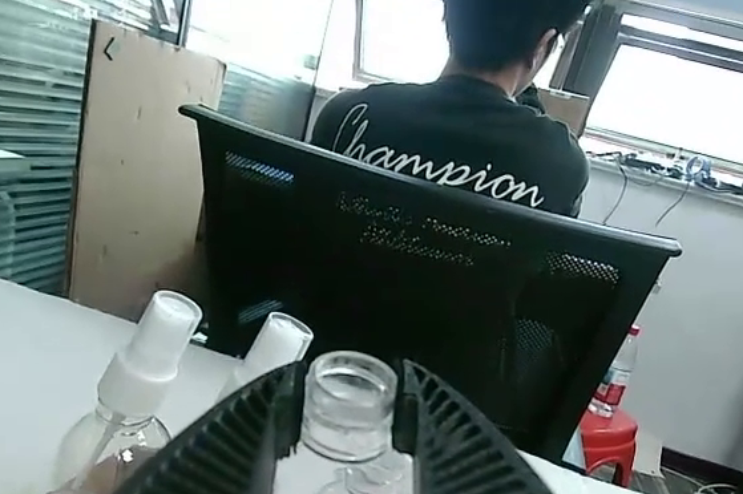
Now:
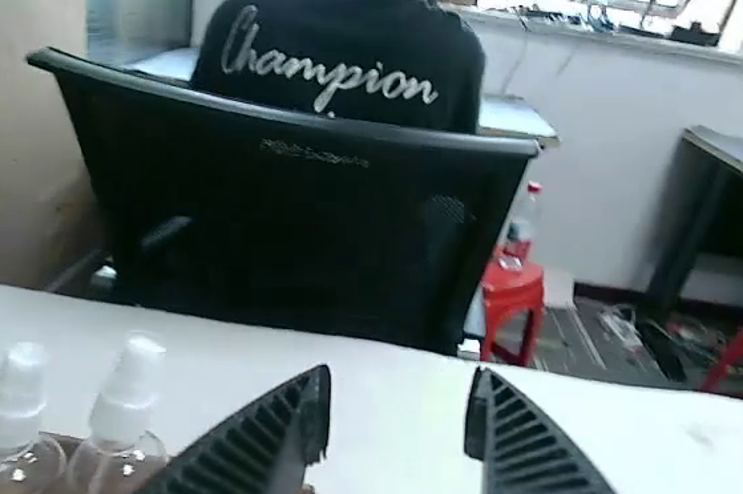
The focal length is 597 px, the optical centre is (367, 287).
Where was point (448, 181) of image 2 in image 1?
[569, 279]
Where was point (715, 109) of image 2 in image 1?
out of view
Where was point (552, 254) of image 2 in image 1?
[642, 412]
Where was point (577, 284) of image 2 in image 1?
[666, 451]
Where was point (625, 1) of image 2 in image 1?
[725, 163]
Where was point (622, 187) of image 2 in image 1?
[720, 352]
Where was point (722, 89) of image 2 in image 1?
out of view
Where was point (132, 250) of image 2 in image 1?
[229, 319]
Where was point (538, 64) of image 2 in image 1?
[635, 218]
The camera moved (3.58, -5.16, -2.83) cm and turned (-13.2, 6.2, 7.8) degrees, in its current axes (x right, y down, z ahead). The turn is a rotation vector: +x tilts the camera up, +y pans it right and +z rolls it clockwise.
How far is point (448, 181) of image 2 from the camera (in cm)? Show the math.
In image 1: (569, 279)
Lens distortion: small
With the camera's turn undone = (569, 279) rotated by (13.2, -6.2, -7.8) degrees = (493, 118)
Disparity in y = 118 − 181 = -63 px
Pixels from centre = 118 − 287 = -169 px
Depth = (focal length × move down − pixels from centre × move ahead) ÷ disparity = (597 × (-5.16) − (-169) × (-2.83)) ÷ (-63) = (-3080.52 − 478.27) ÷ (-63) = -3558.79 ÷ (-63) = 56.5 cm
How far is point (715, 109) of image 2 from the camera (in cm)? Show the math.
In image 1: out of view, so can't triangulate
Depth ≈ 192.3 cm
